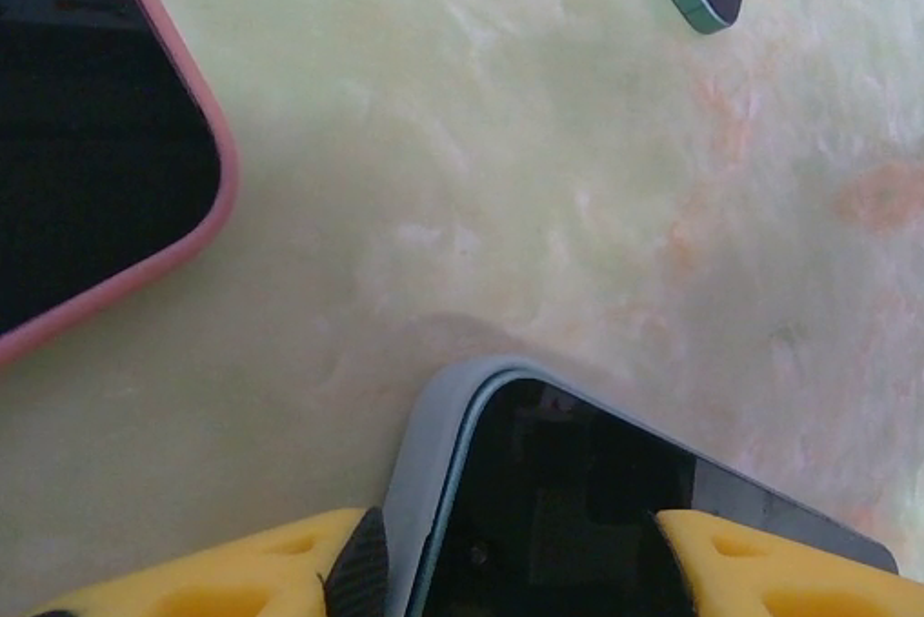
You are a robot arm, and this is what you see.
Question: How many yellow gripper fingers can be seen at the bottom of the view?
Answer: Two yellow fingers

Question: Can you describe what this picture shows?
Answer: Two yellow gripper fingers are positioned around a dark-screened, phone-like device with a pale edge on a marbled surface, with a pink-edged dark-screened device to the upper left and part of a small greenish object at the top.

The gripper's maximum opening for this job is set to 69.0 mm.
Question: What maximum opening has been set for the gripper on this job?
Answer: The gripper's maximum opening is set to 69.0 mm.

Question: Tell me whether the pink-cased phone at (31,150) is left or right of the end effector.
Answer: Left

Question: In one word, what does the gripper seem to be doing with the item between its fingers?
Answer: Grasping

